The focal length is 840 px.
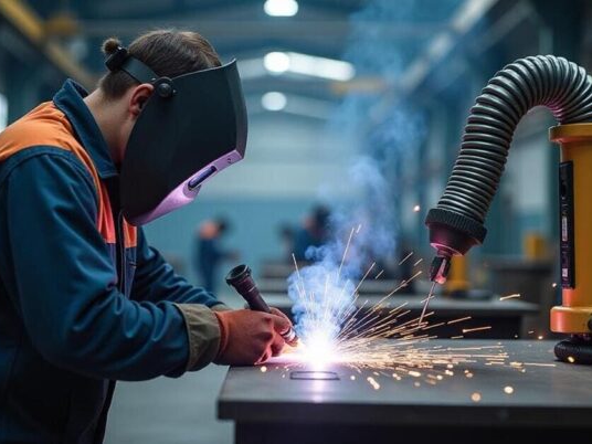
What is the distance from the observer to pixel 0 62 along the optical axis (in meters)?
11.7

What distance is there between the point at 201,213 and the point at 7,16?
12.2 m

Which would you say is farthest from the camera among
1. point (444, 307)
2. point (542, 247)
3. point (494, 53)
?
point (494, 53)

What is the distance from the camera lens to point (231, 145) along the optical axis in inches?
57.6

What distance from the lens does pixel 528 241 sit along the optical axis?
7.42 meters

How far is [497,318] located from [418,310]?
0.29 metres

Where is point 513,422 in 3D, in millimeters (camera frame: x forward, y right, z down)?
(1123, 288, 266)

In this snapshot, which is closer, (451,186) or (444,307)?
(451,186)

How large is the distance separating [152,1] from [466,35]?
5017 mm

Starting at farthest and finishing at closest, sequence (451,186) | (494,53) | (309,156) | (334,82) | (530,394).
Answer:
(309,156)
(334,82)
(494,53)
(451,186)
(530,394)

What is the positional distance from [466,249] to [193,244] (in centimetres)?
1927

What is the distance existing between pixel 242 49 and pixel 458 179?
1409 cm

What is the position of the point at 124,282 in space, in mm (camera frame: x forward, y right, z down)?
(1549, -316, 111)

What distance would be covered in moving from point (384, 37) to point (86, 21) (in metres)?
4.01

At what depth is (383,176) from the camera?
17455 millimetres

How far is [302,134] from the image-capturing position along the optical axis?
68.8ft

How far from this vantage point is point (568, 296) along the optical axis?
5.46 ft

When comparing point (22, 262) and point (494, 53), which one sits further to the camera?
point (494, 53)

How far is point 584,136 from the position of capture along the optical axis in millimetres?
1631

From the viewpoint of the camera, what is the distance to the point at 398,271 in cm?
670

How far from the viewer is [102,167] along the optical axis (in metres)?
1.43

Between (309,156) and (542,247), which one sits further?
(309,156)

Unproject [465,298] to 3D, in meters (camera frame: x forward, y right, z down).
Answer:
(3.69, 0.74, 0.34)
